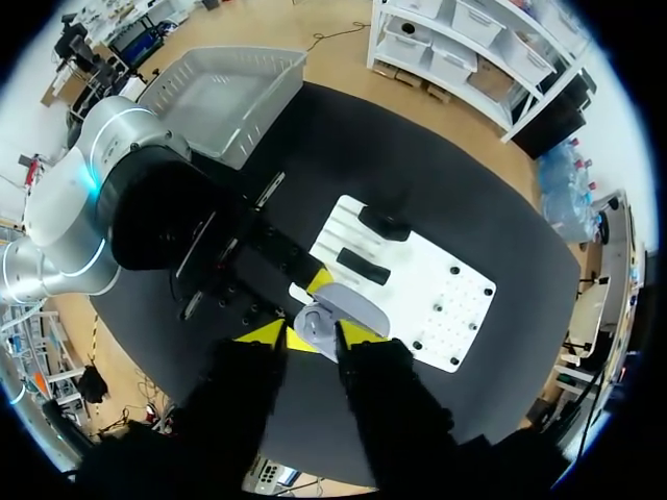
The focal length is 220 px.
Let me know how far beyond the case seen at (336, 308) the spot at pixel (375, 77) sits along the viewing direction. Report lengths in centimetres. 109.2
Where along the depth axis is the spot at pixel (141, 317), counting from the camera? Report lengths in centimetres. 29.5
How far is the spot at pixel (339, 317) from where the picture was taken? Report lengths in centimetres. 11.7
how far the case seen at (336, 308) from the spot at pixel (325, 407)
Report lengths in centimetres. 26.6
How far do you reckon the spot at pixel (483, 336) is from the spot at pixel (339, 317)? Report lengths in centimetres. 32.0
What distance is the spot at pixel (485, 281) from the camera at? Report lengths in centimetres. 27.3
